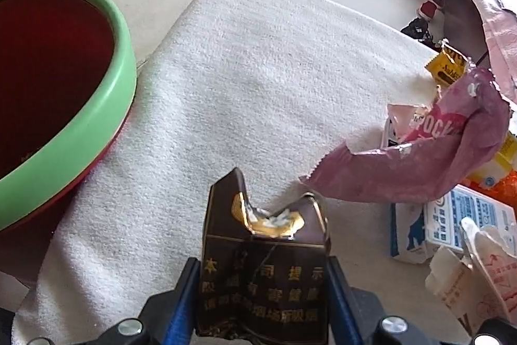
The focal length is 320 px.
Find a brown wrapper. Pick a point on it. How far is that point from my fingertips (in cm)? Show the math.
Where the fingertips would meet: at (262, 268), depth ≈ 13.1 cm
Brown wrapper: at (264, 265), depth ≈ 9.6 cm
Forward = object depth - fingertip depth = 9.6 - 13.1 = -3.5 cm
Right of the fingertips ≈ 0.1 cm
Down from the fingertips ≈ -1.0 cm
Straight-line distance = √(forward² + right² + down²) = √((-3.5)² + 0.1² + (-1.0)²) = 3.6 cm
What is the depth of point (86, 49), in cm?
23.7
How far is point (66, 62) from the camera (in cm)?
25.7
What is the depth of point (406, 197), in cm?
16.7
